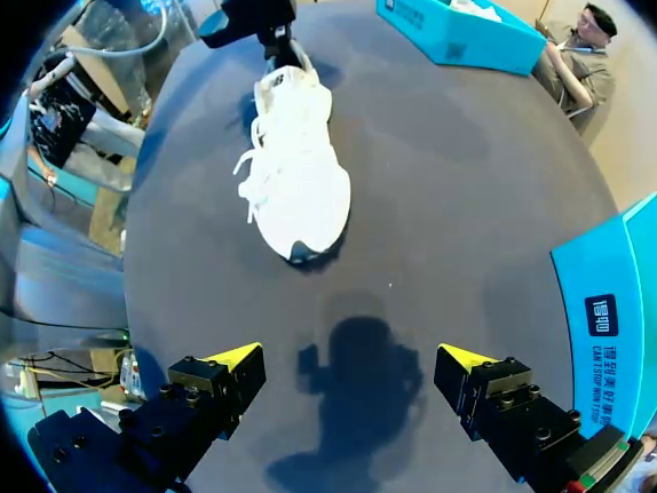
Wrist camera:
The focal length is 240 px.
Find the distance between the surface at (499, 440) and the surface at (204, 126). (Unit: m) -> It's about 0.505 metres.
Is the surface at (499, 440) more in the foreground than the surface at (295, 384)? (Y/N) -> Y
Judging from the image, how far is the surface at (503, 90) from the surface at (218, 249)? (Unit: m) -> roughly 0.590 metres
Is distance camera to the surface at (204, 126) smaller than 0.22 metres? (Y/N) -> N
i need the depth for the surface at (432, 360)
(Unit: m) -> Around 0.221 metres.
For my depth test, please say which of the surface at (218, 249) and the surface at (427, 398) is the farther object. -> Probably the surface at (218, 249).
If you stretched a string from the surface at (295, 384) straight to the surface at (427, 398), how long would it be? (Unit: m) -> 0.147 metres
